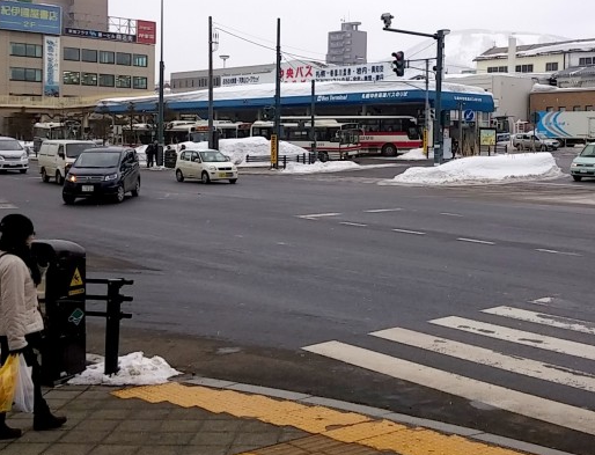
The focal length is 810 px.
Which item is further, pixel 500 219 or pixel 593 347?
pixel 500 219

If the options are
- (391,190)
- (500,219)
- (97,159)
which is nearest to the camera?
(500,219)

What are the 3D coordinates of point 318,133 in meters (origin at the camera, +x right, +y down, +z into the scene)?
(1.70, -7.44, 64.34)

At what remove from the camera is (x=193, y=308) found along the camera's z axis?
10.5m

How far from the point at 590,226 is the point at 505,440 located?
15054 millimetres

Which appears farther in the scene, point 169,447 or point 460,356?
point 460,356

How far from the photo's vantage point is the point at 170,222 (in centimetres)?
2021

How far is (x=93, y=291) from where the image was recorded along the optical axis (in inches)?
454

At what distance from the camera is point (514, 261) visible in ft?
45.6

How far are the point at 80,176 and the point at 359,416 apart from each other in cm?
2121

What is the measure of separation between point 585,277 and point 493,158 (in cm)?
3153

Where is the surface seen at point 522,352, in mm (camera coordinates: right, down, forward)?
(2250, 1248, 8185)

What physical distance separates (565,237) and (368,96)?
176 ft

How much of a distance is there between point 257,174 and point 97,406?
130ft

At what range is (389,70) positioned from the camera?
77337mm

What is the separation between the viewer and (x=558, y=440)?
231 inches

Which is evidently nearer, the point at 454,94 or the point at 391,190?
the point at 391,190

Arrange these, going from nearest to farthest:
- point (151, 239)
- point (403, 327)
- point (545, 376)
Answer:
point (545, 376) < point (403, 327) < point (151, 239)

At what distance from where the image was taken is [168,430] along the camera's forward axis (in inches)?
230

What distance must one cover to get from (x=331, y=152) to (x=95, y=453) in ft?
192

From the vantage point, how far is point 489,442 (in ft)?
18.4

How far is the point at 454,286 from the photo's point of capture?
11612 mm

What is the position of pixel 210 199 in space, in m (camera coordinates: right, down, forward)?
(-2.92, -0.93, 27.10)
